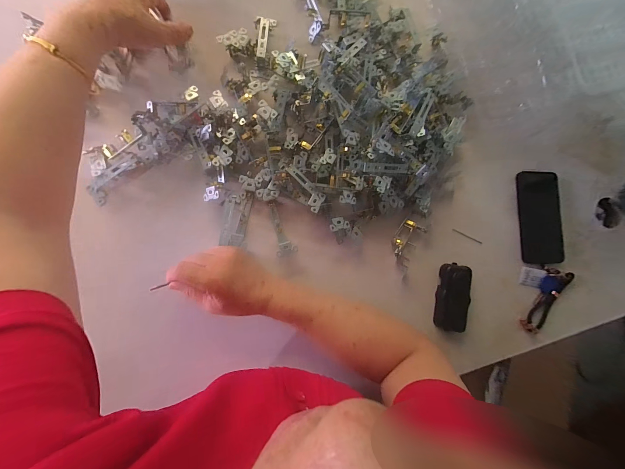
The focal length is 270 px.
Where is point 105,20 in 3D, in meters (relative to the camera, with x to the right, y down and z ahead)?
(-0.218, -0.226, 0.284)

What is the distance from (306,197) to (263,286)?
0.15m

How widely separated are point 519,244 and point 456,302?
0.562 ft

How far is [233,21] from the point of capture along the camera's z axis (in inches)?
17.88

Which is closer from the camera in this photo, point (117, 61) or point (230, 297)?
point (230, 297)

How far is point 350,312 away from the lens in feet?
1.21

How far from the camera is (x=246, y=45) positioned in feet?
1.40

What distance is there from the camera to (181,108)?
394mm

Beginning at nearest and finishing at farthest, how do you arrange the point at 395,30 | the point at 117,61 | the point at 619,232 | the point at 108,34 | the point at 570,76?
the point at 108,34 < the point at 570,76 < the point at 117,61 < the point at 395,30 < the point at 619,232

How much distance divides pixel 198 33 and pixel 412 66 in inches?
14.46

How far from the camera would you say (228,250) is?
371 millimetres

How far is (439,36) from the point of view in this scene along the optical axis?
1.570ft

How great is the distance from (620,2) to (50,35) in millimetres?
672

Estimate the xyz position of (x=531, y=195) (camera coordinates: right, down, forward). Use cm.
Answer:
(44.8, -7.9, 55.2)

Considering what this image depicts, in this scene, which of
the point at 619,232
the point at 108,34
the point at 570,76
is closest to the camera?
the point at 108,34

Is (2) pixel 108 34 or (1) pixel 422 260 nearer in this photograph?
(2) pixel 108 34

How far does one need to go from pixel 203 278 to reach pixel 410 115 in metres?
0.38

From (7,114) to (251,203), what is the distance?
26.0 cm

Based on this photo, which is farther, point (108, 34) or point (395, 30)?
point (395, 30)

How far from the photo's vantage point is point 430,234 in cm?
46.0

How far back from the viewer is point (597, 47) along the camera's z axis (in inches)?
13.85

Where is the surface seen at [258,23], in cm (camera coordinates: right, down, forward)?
(-8.6, -33.7, 43.0)

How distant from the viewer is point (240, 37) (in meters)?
0.42
